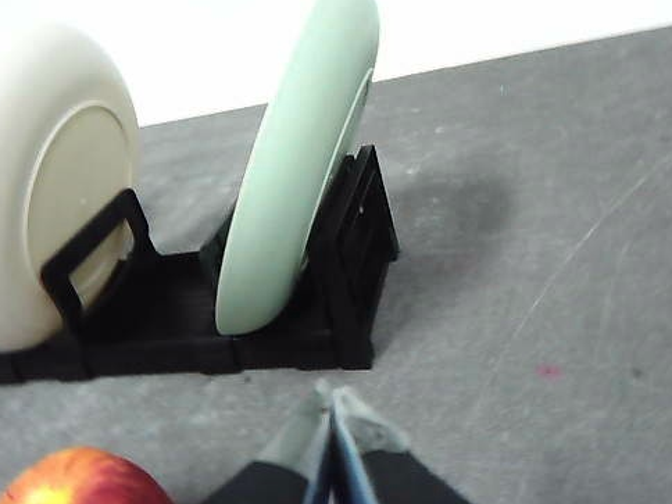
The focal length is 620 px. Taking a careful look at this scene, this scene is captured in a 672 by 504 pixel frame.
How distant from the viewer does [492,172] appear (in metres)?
0.48

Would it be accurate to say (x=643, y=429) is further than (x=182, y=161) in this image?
No

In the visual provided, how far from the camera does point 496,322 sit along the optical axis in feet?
1.10

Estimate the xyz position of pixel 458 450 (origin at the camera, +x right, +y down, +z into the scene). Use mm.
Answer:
(53, 86, 268)

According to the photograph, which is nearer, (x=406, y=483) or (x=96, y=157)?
(x=406, y=483)

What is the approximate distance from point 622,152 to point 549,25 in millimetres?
296

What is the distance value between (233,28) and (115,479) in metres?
0.67

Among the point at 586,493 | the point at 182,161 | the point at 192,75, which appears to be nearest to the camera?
the point at 586,493

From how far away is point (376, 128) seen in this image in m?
0.63

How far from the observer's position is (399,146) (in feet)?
1.90

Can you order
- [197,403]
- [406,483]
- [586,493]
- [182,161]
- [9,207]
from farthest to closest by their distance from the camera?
1. [182,161]
2. [197,403]
3. [9,207]
4. [586,493]
5. [406,483]

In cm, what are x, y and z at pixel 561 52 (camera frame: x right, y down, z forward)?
(23.9, -21.1, 67.8)

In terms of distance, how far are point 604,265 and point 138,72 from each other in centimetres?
68.8

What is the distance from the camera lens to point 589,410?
269mm

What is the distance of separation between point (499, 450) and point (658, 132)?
0.32 metres

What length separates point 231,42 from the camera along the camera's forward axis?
2.595 feet

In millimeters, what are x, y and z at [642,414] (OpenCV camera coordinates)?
(127, 68, 260)

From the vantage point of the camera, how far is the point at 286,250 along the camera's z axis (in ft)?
0.89

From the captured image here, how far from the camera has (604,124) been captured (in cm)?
50.5

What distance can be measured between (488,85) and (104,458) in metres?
0.55

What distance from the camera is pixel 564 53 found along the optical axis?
0.67m

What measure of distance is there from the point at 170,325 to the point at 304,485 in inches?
13.27

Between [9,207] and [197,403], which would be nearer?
[9,207]
